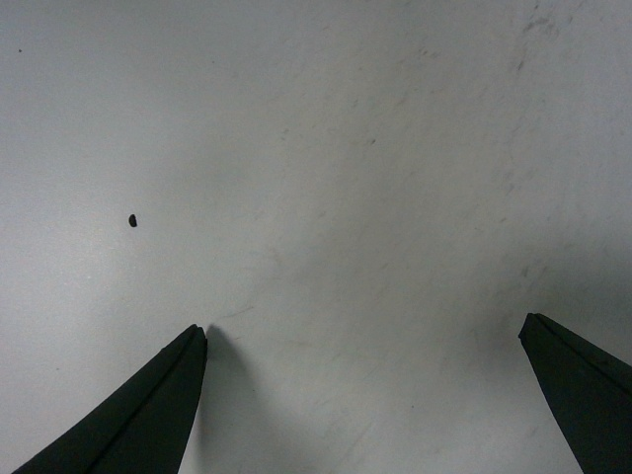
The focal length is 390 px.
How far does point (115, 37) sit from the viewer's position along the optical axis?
101 millimetres

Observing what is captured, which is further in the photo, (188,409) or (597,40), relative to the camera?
(597,40)

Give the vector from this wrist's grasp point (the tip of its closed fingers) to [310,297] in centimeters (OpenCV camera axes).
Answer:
(-0.9, -0.8, 0.0)

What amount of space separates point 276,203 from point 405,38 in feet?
0.200

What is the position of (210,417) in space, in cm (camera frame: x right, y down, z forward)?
(-2.6, 4.3, 9.7)

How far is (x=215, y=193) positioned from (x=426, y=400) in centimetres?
7.6

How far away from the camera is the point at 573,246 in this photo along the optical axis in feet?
0.349

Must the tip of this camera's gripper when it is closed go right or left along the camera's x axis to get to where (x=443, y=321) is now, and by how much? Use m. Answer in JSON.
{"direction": "right", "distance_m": 0.025}

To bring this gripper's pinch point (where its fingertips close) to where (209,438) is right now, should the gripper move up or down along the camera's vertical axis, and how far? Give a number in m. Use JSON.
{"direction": "down", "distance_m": 0.026}

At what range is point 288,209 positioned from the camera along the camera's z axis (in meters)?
0.101

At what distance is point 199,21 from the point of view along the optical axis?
0.339ft

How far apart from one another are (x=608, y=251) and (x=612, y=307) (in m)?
0.015

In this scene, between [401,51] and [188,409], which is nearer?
[188,409]

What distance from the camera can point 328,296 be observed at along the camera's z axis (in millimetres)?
101

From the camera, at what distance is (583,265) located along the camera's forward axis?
106 millimetres

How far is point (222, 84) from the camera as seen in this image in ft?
0.336

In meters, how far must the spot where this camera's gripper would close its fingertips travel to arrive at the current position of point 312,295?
0.012

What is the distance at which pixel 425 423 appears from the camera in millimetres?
100

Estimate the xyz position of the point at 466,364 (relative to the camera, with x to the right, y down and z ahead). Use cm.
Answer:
(3.9, 3.2, 10.1)

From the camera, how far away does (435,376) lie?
0.101 metres

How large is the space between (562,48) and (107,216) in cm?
13.5

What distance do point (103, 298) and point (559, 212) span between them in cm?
12.3

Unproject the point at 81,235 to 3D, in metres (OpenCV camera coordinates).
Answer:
(-0.060, -0.002, 0.099)

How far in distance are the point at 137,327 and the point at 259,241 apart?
3.7cm
